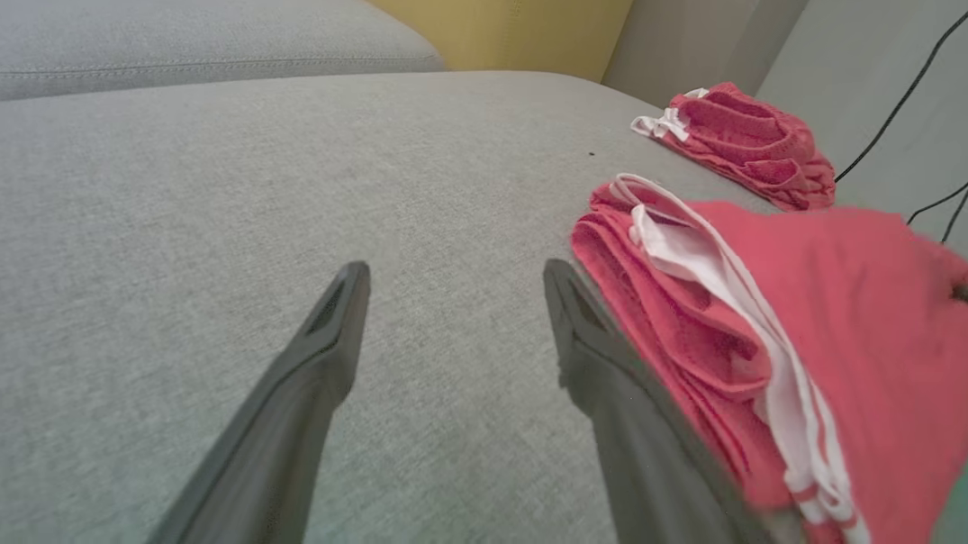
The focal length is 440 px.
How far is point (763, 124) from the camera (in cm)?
34.7
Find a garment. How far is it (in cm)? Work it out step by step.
Location: (747, 140)
Endpoints: (671, 100), (834, 187)
Size in pixels = sqrt((834 - 671)^2 + (187 - 100)^2) = 185 px
Physical size: about 14.3 cm
Distance = focal length * physical size / size in pixels = 440 * 14.3 / 185 = 34.0 cm
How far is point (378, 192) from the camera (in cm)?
21.8
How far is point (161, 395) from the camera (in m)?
0.118
